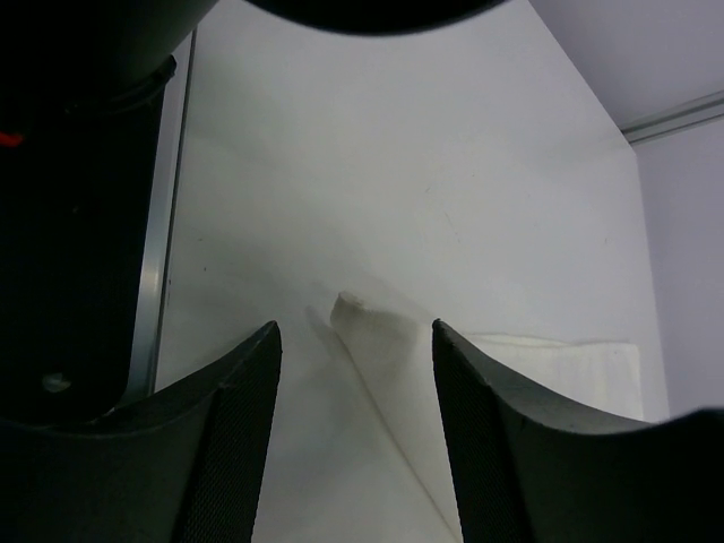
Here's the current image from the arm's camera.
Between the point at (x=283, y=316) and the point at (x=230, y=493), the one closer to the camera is the point at (x=230, y=493).
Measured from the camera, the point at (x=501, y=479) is 8 cm away.
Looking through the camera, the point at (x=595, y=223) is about 46 cm away.
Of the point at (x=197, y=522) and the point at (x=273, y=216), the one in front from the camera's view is the point at (x=197, y=522).
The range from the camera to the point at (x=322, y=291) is 17 cm.
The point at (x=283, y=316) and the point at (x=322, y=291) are 2 cm apart.
